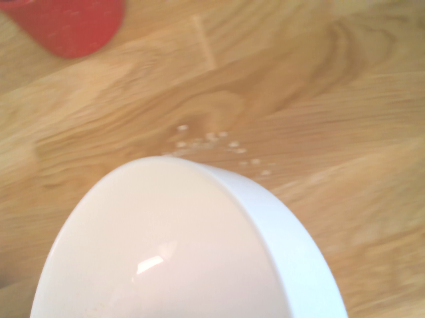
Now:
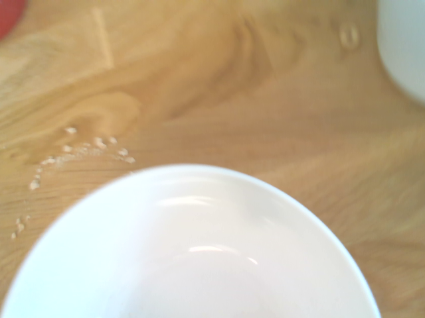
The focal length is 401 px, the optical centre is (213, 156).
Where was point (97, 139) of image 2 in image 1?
[207, 134]
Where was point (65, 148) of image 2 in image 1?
[178, 144]
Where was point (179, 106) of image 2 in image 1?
[282, 100]
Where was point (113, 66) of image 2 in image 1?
[215, 67]
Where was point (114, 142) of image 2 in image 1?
[224, 135]
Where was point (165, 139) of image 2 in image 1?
[272, 131]
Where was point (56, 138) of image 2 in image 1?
[168, 135]
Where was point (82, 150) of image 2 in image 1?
[194, 144]
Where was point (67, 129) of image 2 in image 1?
[177, 127]
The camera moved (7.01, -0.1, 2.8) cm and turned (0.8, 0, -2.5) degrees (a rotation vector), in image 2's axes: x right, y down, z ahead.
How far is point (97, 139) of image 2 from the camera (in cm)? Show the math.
Same point in image 1: (207, 134)
Lens distortion: small
Without the rotation = (207, 134) rotated by (-0.8, 0, 2.5) degrees = (208, 139)
Shift in x = 208 - 97 = 111 px
Pixels from centre = 208 - 213 = -5 px
Depth = (focal length × move right - pixels from centre × move ahead) / shift = (401 × 7.01 - (-5) × 2.8) / 111 = (2811.01 - (-14)) / 111 = 2825.01 / 111 = 25.5 cm
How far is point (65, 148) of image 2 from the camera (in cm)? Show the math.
Same point in image 1: (178, 144)
Lens distortion: small
Without the rotation = (178, 144) rotated by (-0.8, 0, 2.5) degrees = (178, 148)
Shift in x = 178 - 65 = 113 px
Pixels from centre = 178 - 213 = -35 px
Depth = (focal length × move right - pixels from centre × move ahead) / shift = (401 × 7.01 - (-35) × 2.8) / 113 = (2811.01 - (-98)) / 113 = 2909.01 / 113 = 25.7 cm
